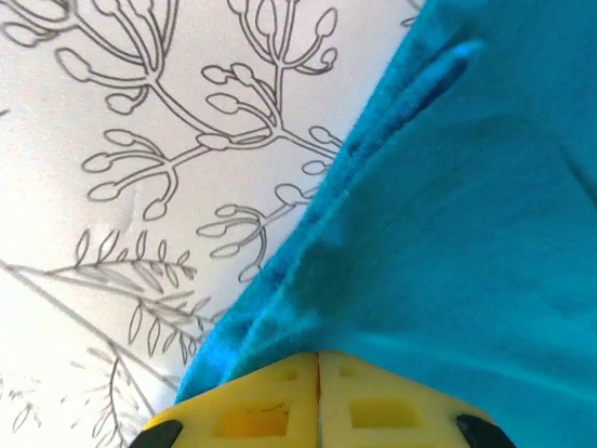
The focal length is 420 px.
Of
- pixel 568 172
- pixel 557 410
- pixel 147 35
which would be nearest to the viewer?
pixel 147 35

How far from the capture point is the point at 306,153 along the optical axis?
3.25 inches

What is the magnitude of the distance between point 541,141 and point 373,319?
0.05m

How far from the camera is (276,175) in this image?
83 mm

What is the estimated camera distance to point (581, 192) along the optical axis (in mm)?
91

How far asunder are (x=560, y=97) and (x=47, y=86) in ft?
0.31

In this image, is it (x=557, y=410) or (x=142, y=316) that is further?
(x=557, y=410)

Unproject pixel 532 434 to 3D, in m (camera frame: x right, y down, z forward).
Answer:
(0.067, 0.061, 0.119)

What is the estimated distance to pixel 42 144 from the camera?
0.07 metres

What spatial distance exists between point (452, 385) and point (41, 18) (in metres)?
0.11

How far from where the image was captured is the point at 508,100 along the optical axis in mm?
80

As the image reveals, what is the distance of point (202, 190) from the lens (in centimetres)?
8.1

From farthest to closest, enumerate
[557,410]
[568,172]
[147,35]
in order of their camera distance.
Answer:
[557,410] > [568,172] > [147,35]

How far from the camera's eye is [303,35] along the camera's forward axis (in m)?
0.07

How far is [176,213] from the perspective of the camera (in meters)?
0.08

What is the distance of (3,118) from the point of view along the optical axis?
2.67 inches

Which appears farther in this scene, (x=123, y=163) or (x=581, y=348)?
(x=581, y=348)

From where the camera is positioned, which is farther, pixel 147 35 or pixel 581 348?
pixel 581 348

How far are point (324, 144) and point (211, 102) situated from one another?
0.02 meters

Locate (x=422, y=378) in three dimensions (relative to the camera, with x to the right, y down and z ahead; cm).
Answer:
(3.0, 3.7, 10.1)

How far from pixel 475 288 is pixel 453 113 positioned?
0.04 meters

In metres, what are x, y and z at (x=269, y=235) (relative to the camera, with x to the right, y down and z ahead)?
(-0.006, 0.002, 0.088)
